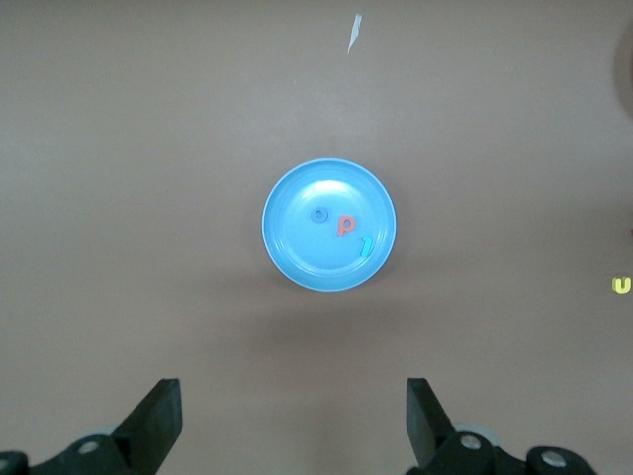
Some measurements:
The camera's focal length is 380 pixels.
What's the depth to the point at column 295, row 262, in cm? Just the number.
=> 58.6
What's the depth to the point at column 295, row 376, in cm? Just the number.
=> 62.8
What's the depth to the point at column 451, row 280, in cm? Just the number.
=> 60.1
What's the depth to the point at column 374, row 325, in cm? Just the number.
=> 61.3
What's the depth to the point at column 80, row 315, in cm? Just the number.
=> 61.8
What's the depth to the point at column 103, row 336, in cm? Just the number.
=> 62.3
